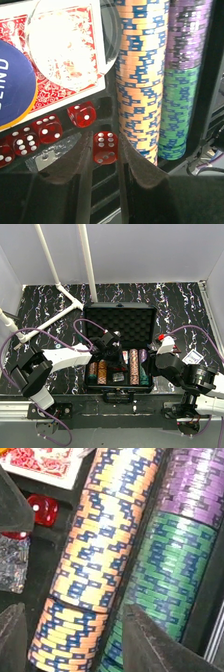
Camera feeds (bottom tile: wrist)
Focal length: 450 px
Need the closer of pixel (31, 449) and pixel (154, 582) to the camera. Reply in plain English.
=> That would be pixel (154, 582).
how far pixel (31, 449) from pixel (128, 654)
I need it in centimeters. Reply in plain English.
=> Around 20.4 centimeters.
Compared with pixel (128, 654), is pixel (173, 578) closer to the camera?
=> nope
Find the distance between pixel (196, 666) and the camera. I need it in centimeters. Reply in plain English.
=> Roughly 9.5 centimeters from the viewpoint.
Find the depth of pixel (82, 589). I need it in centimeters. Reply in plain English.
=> 26.3 centimeters from the camera.
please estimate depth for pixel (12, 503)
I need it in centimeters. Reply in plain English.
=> 25.0 centimeters.
